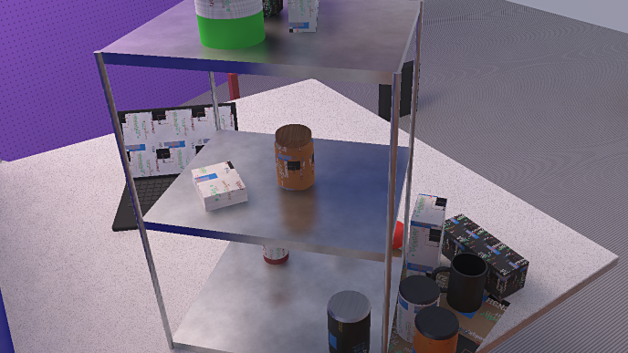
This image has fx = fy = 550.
Q1. Does the camera see the mug at x=463, y=285 from a shorter distance than the spot at pixel x=396, y=248?
A1. Yes

Q2. Does the camera see the spot at pixel x=423, y=231 from a shorter distance than the can at x=434, y=343?
A2. No

Q3. Does the camera see the spot at pixel x=402, y=224 from a shorter distance than the jar at x=294, y=157?
A3. No

Q4. depth of the spot at pixel x=2, y=346
Say it as you would aloud.
A4. Ninety-two centimetres

Q5. I want to know how far the spot at pixel x=385, y=153 is from the camera. Say it as you would aloud.
A5. One hundred two centimetres

